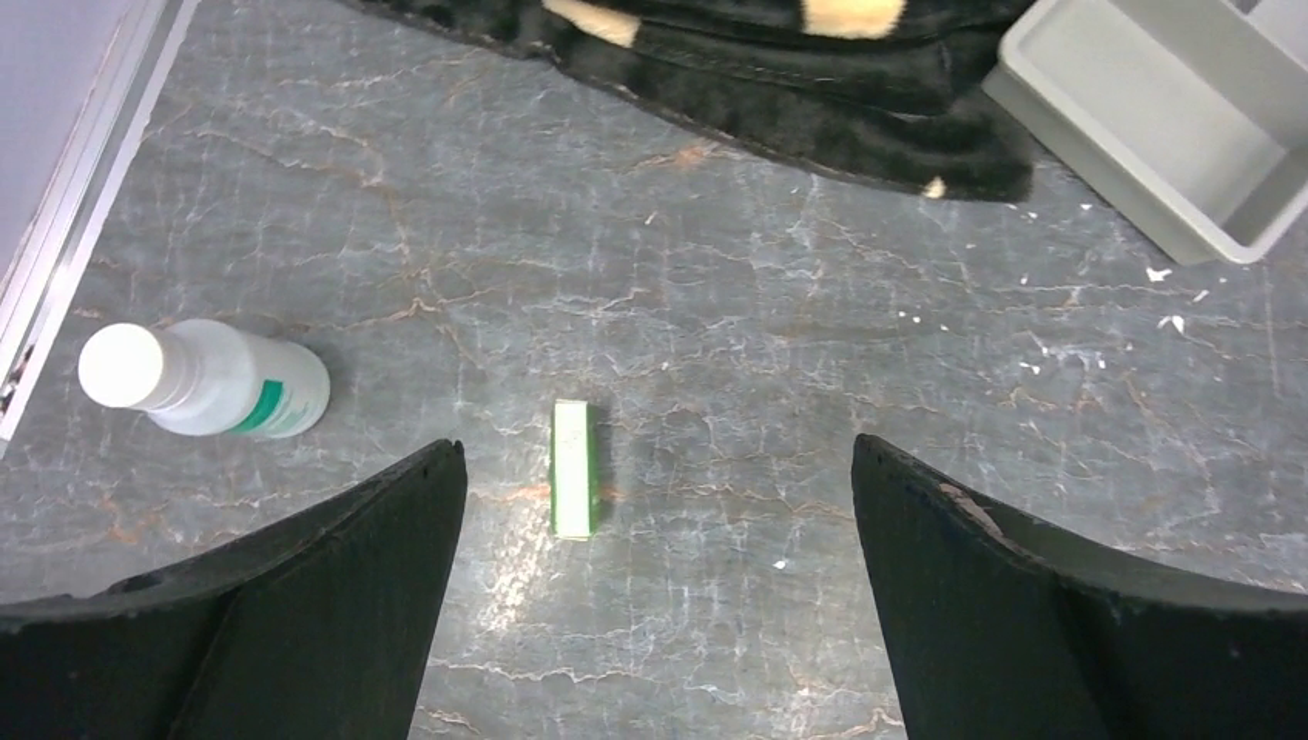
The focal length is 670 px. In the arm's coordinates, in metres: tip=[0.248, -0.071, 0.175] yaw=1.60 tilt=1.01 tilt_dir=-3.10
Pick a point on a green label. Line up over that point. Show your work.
Green label: at (270, 396)
Spot straight below the gripper: (662, 456)
Offset right in the image ≈ -0.161 m
Offset up in the image ≈ 0.025 m
Image right, in the arm's axes = (cos(yaw), sin(yaw)) = (cos(1.60), sin(1.60)) = (-0.029, 1.000)
Image up, in the arm's axes = (-sin(yaw), cos(yaw)) = (-1.000, -0.029)
Move = offset right · image right + offset up · image up = -0.161 · (-0.029, 1.000) + 0.025 · (-1.000, -0.029) = (-0.020, -0.162) m
New position = tip + move = (0.248, -0.071) + (-0.020, -0.162) = (0.228, -0.233) m
Distance to move = √((-0.020)² + (-0.162)²) = 0.163 m
Lined up before the move (within 0.02 m)? 0.163 ≥ 0.02, so no
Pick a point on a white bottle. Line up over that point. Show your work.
White bottle: at (219, 381)
Spot straight below the gripper: (662, 456)
Offset right in the image ≈ -0.165 m
Offset up in the image ≈ 0.028 m
Image right, in the arm's axes = (cos(yaw), sin(yaw)) = (cos(1.60), sin(1.60)) = (-0.029, 1.000)
Image up, in the arm's axes = (-sin(yaw), cos(yaw)) = (-1.000, -0.029)
Move = offset right · image right + offset up · image up = -0.165 · (-0.029, 1.000) + 0.028 · (-1.000, -0.029) = (-0.023, -0.166) m
New position = tip + move = (0.248, -0.071) + (-0.023, -0.166) = (0.225, -0.237) m
Distance to move = √((-0.023)² + (-0.166)²) = 0.168 m
Lined up before the move (within 0.02 m)? 0.168 ≥ 0.02, so no
